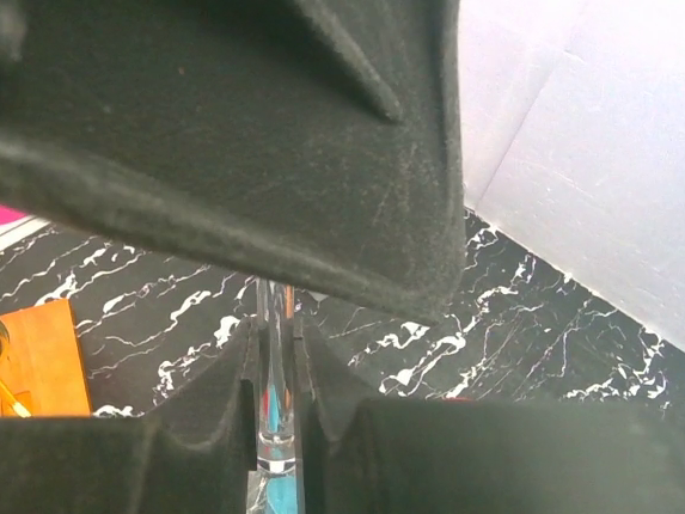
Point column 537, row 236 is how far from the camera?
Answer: 0.660 metres
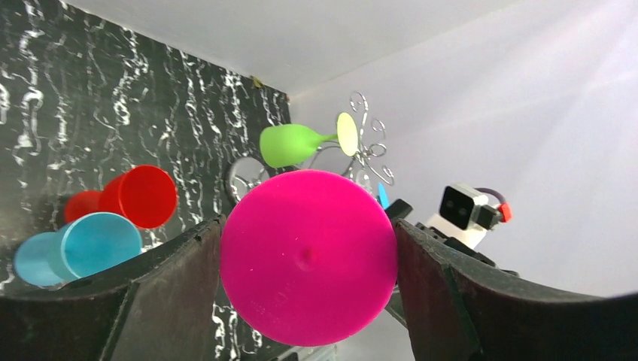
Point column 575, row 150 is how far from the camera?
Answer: 0.684 metres
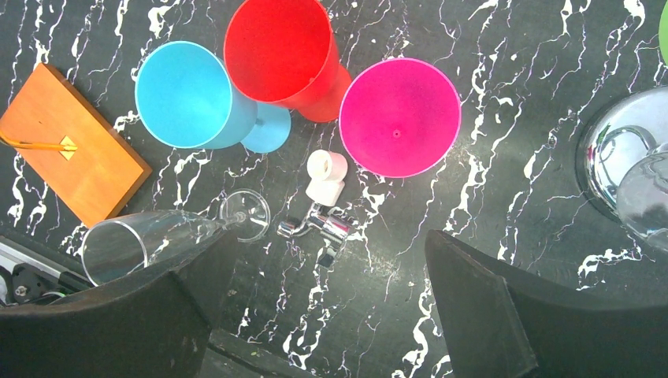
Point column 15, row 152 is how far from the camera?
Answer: 0.497 metres
